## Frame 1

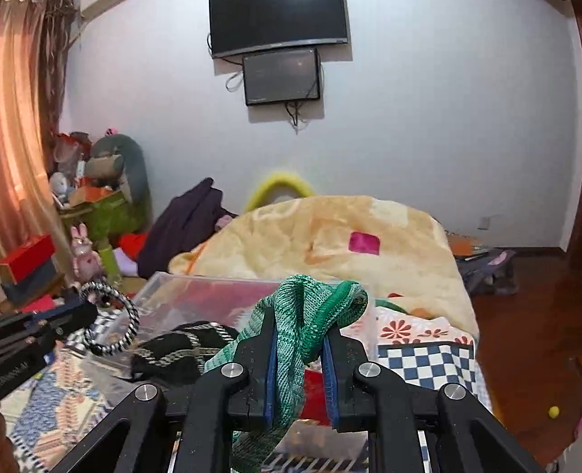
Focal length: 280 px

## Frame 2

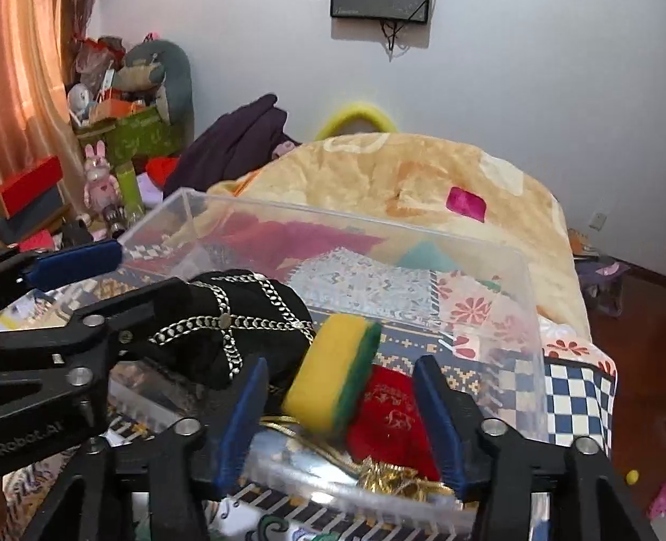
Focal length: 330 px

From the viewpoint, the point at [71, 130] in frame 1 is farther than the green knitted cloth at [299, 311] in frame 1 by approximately 148 cm.
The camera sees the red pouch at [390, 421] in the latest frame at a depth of 15 cm.
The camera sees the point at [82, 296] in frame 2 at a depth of 16 cm.
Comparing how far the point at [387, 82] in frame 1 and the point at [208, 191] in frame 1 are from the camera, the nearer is the point at [208, 191] in frame 1.
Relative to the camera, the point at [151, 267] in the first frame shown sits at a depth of 84 cm.
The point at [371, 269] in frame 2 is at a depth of 23 cm.
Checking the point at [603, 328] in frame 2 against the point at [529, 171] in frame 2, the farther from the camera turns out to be the point at [529, 171] in frame 2.
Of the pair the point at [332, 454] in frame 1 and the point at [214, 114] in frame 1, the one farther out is the point at [214, 114] in frame 1.
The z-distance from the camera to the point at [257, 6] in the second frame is 113 cm.
